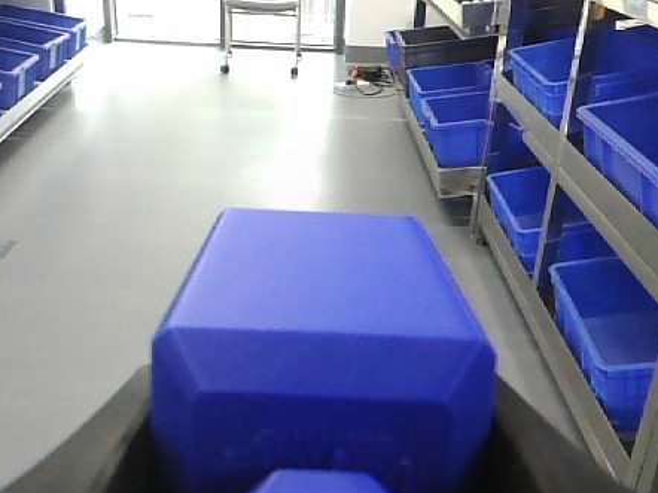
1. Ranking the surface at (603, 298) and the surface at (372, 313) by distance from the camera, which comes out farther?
surface at (603, 298)
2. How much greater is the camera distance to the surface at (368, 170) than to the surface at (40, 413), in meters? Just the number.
1.51
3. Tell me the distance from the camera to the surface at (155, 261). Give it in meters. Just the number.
2.33
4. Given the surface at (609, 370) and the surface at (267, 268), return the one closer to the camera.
surface at (267, 268)
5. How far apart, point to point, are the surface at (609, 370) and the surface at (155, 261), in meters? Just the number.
1.44
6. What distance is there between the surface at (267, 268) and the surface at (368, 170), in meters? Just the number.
3.07
